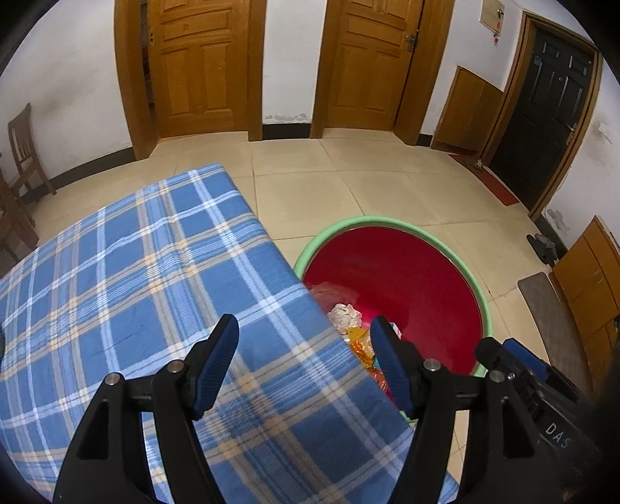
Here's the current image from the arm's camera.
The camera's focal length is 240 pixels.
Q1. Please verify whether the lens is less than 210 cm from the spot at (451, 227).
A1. Yes

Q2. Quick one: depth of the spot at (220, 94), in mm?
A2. 1385 mm

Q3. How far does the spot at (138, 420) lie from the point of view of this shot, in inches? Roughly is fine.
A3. 2 in

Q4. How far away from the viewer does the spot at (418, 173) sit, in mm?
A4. 1485 mm

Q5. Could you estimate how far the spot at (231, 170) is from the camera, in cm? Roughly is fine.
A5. 129 cm

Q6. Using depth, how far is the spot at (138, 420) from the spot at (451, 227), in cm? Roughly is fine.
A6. 141 cm

